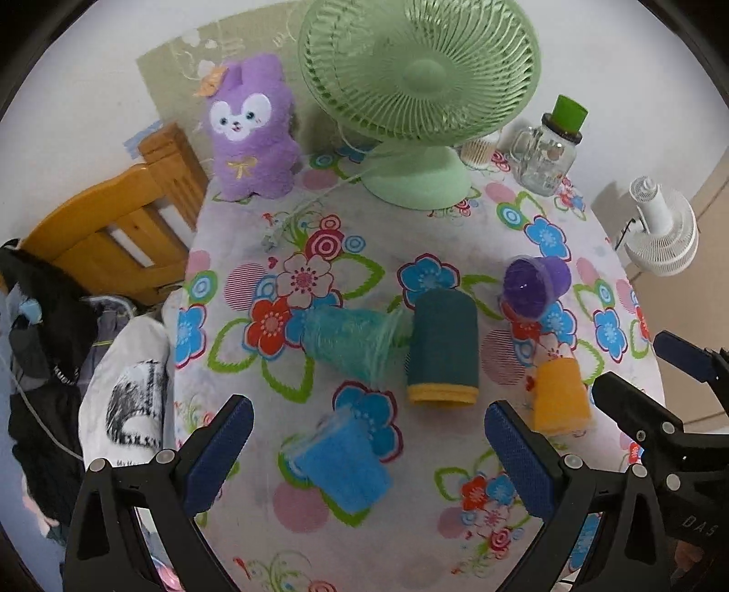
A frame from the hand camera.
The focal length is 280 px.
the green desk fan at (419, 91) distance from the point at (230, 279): 30.3 centimeters.
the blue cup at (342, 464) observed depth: 19.6 centimeters.
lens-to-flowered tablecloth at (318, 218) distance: 36.5 centimeters.
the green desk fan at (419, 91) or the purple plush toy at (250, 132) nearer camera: The green desk fan.
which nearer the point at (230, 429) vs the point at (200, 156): The point at (230, 429).
